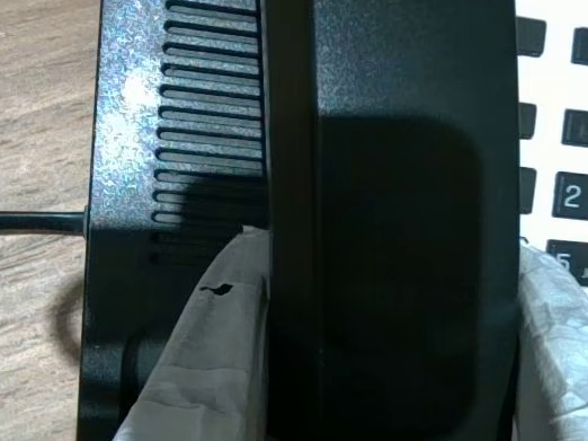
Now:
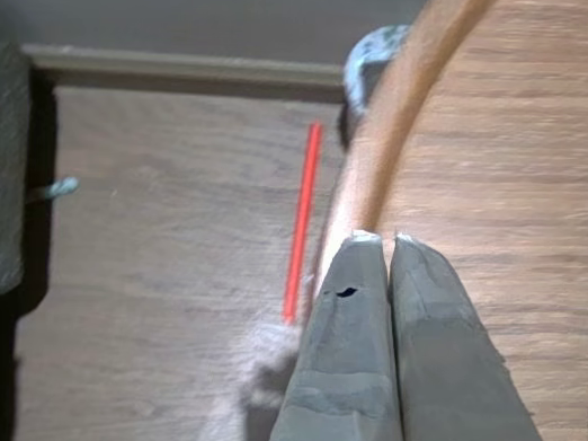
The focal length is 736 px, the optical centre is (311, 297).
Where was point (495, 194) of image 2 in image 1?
out of view
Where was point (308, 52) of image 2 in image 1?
out of view
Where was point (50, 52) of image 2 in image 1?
out of view
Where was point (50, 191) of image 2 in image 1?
out of view
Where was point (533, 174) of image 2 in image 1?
out of view
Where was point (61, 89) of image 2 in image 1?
out of view
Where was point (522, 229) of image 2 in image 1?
out of view
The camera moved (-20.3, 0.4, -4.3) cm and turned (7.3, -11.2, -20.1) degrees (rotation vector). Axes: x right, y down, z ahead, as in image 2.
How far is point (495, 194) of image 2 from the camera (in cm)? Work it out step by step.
In image 1: out of view, so can't triangulate
Estimated depth ≈ 24.1 cm
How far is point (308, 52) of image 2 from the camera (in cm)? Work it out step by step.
In image 1: out of view, so can't triangulate
Estimated depth ≈ 79.2 cm
